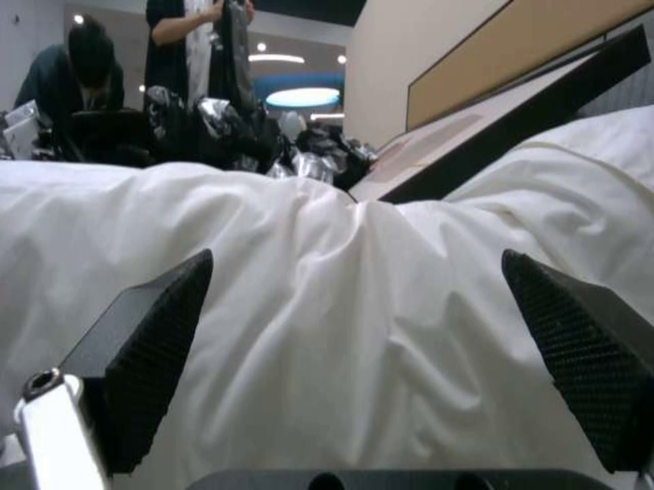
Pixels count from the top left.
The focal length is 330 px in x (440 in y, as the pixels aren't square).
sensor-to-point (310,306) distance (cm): 19
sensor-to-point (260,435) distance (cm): 17
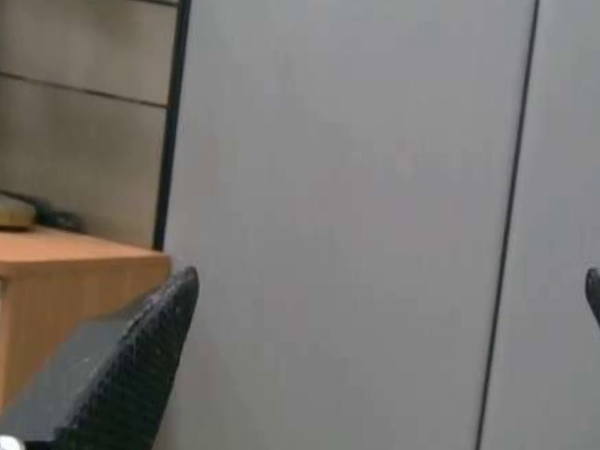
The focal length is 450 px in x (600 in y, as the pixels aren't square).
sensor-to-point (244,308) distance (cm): 77
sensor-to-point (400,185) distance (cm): 70
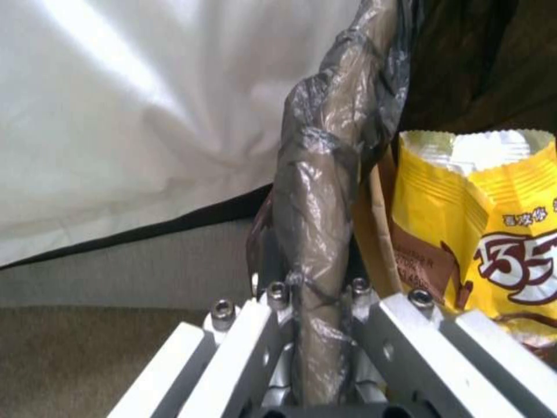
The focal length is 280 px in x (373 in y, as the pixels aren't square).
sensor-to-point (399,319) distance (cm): 8
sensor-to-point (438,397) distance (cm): 7
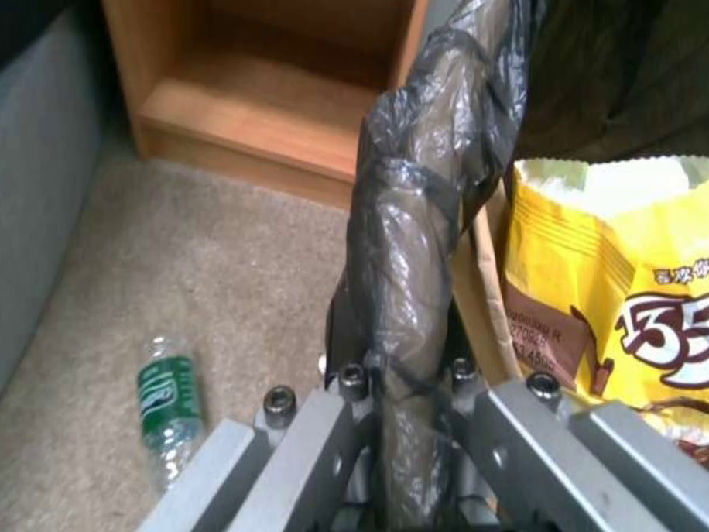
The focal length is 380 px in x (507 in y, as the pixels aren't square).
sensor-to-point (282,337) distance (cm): 54
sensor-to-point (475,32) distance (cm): 13
